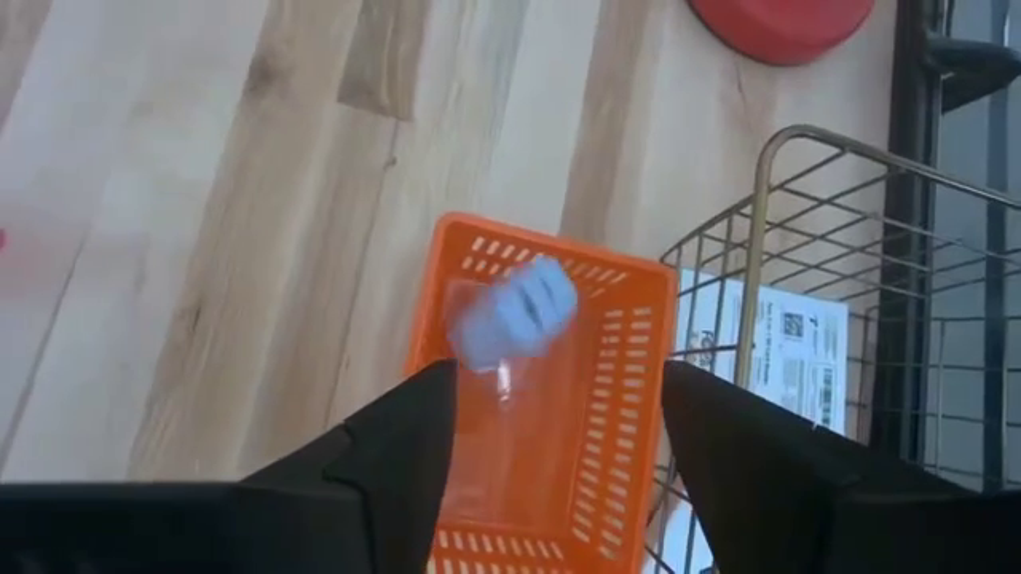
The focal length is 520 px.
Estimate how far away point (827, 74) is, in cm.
35.1
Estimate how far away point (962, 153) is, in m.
0.354
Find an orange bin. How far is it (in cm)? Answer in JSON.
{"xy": [549, 416], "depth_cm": 27.1}
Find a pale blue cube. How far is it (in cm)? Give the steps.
Location: (511, 311)
Opposite edges: (493, 282), (536, 356)
Apparent size = √((536 − 493)² + (356 − 282)²) = 86 px
Actual size ≈ 3.8 cm
Distance from the camera = focal length × actual size ÷ apparent size = 520 × 3.8 ÷ 86 = 23.0 cm
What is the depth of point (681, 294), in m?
0.281
